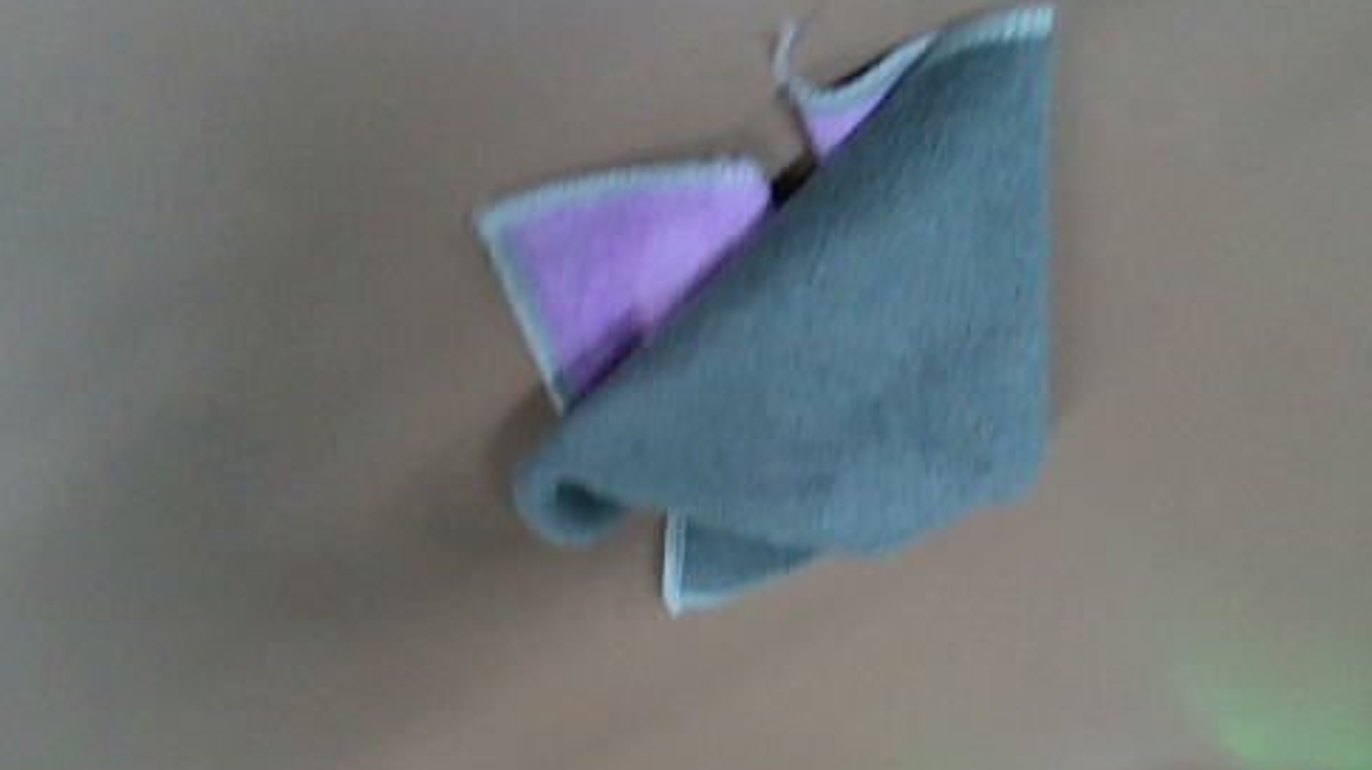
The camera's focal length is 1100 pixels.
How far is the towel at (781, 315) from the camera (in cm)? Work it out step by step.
Actual size ≈ 13.3 cm
Opposite edges: (533, 350), (1045, 280)
Size in the image = √((1045 − 533)² + (350 − 280)²) = 517 px
Distance = focal length × actual size / size in the image = 1100 × 13.3 / 517 = 28.3 cm
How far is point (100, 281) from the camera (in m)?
0.258
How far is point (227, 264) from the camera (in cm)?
26.0
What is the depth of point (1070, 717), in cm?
42.9
